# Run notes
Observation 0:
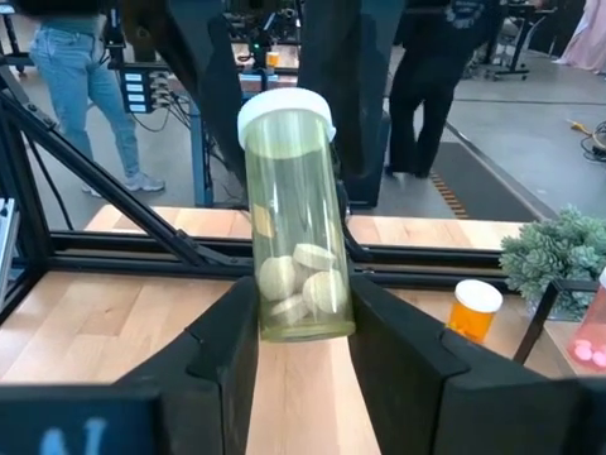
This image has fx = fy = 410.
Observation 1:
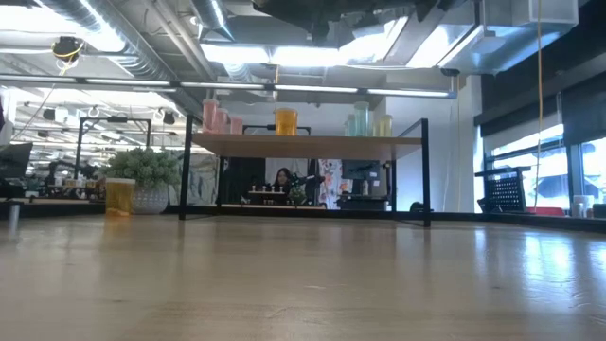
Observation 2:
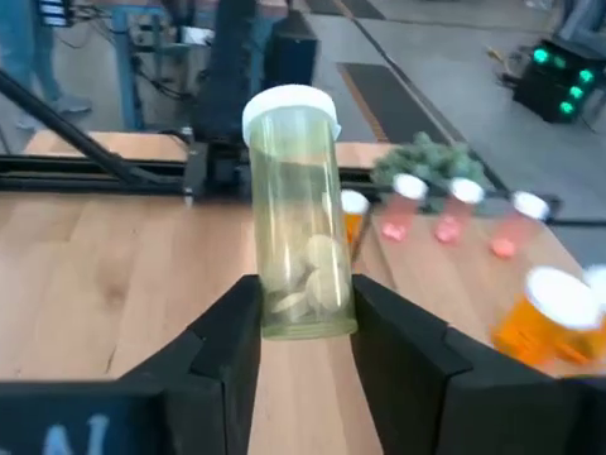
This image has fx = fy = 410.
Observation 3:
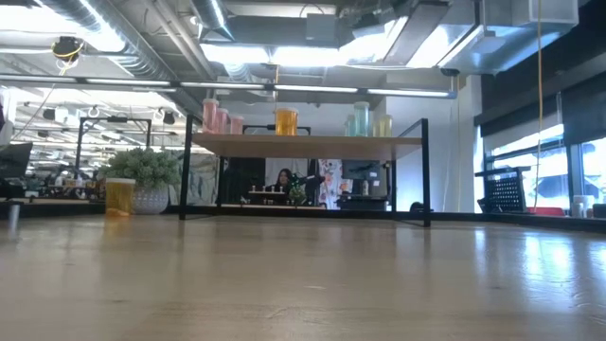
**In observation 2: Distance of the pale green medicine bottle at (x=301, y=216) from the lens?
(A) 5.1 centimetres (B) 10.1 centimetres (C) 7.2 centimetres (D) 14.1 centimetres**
(B)

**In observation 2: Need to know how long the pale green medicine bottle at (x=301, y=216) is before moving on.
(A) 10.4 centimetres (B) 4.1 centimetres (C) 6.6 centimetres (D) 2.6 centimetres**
(C)

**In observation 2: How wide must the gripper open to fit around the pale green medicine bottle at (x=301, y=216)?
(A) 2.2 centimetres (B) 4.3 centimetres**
(A)

